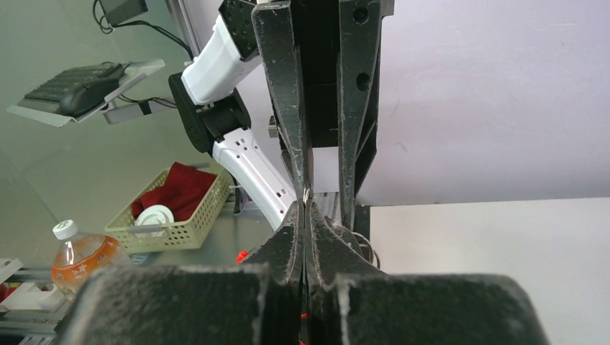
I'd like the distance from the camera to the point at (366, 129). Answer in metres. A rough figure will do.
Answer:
About 0.20 metres
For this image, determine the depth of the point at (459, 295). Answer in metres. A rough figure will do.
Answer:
About 0.03 metres
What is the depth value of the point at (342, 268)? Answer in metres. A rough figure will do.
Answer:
About 0.07 metres
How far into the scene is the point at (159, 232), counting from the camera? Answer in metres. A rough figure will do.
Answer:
About 0.67 metres
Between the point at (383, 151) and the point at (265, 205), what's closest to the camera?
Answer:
The point at (265, 205)
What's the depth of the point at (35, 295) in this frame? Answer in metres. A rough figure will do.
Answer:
About 0.66 metres
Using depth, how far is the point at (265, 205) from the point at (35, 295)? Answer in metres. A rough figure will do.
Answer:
About 0.59 metres
